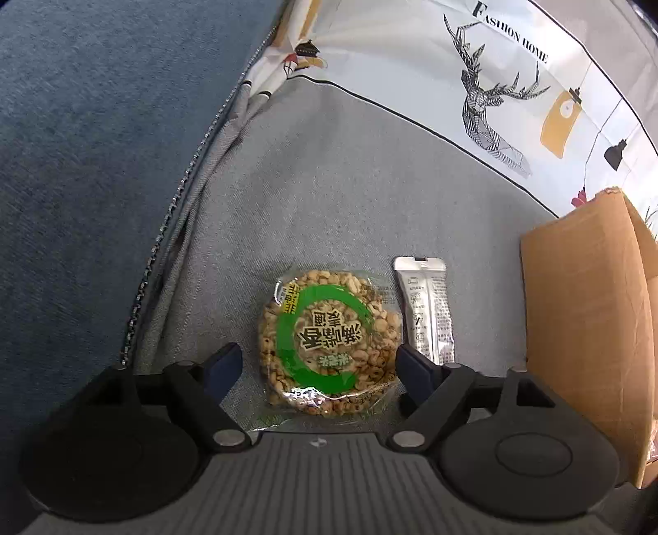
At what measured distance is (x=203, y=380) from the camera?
98 millimetres

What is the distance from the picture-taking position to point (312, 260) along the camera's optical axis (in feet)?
0.642

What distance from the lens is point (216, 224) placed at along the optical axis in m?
0.183

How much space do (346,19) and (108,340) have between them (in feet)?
1.307

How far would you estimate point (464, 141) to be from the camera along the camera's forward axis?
296 millimetres

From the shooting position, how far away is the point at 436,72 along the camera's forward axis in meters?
0.303

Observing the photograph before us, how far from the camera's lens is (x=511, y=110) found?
1.086ft

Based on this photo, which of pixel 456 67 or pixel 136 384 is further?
pixel 456 67

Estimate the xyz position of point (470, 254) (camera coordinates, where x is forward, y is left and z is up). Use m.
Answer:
(0.241, -0.130, 0.018)

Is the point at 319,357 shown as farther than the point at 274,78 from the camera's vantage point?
No

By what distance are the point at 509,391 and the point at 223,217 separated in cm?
18.0

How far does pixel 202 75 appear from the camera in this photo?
0.115 metres

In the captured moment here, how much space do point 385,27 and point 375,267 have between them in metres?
0.306

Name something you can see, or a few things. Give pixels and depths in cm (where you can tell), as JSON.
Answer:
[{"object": "green ring label", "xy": [331, 342]}, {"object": "brown cardboard box", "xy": [584, 329]}, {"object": "grey fabric seat cushion", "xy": [370, 198], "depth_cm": 22.6}]

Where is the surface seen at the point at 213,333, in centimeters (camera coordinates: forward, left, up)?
(16.2, 6.0, -3.3)

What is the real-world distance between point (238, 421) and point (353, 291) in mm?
93

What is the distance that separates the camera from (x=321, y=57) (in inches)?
11.22

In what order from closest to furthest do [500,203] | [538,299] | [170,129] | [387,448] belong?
[387,448]
[170,129]
[538,299]
[500,203]
